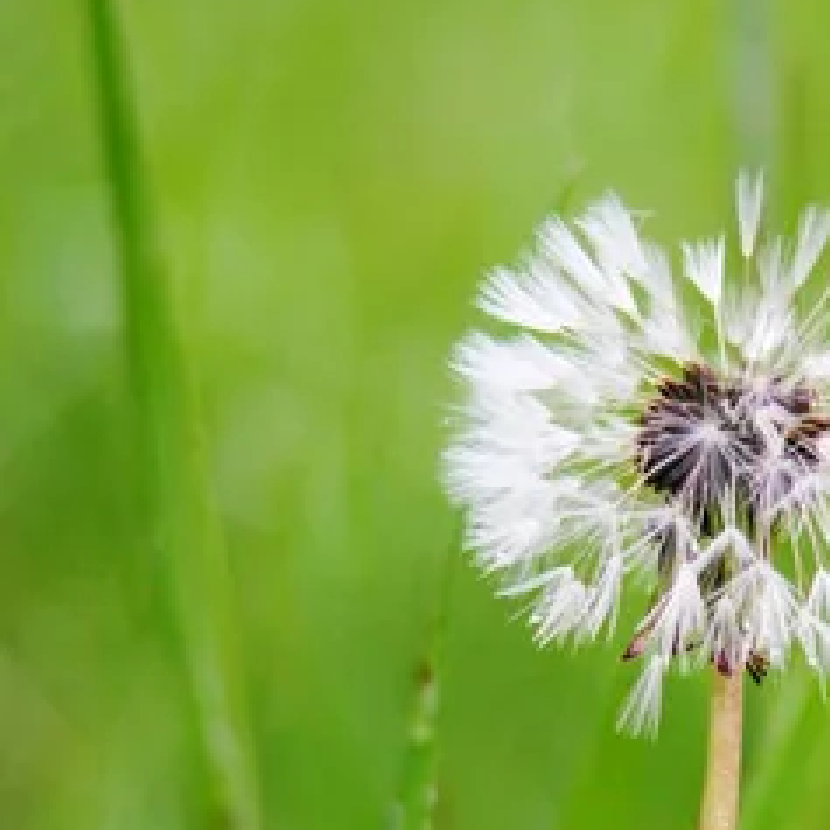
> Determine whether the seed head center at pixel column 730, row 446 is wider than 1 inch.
No
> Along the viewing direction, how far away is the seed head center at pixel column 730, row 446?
24.1 centimetres
